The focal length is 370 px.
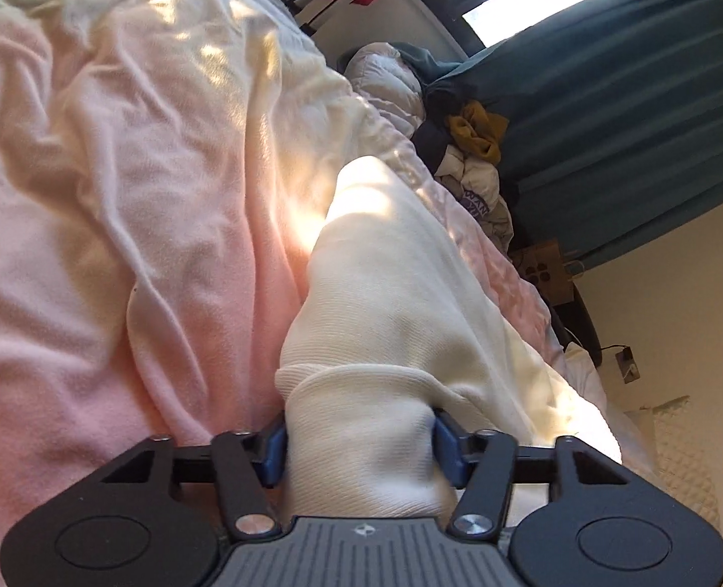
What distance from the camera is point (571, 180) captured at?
5.274 feet

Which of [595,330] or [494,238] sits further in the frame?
[595,330]

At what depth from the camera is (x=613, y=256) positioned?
74.86 inches

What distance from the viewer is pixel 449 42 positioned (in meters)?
1.253

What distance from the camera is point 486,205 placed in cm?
114.3

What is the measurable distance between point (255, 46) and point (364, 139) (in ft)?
0.534

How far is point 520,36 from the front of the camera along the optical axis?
1060 mm

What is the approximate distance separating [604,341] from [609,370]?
0.182 meters

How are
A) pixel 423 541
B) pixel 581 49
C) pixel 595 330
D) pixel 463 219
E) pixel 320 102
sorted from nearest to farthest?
pixel 423 541 → pixel 320 102 → pixel 463 219 → pixel 581 49 → pixel 595 330

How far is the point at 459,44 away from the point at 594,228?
48.89 inches

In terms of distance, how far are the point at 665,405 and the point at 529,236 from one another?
3.715ft

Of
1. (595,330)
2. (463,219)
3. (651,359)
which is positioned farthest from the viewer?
(595,330)

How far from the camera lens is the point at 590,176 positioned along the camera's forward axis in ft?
5.164

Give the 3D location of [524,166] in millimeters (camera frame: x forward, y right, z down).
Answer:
(1588, 769, -620)

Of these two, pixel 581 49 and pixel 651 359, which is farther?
pixel 651 359

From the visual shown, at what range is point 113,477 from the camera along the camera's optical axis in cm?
6.7

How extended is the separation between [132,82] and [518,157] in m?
1.734

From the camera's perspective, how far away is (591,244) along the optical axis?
1.892 m

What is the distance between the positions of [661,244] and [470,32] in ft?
5.274

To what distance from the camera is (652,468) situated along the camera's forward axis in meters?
0.743

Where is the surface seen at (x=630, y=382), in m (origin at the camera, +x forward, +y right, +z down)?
(1.418, 1.301, 0.402)

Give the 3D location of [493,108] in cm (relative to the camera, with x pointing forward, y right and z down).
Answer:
(134.9, 53.8, -78.0)

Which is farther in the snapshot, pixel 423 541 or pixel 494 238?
pixel 494 238
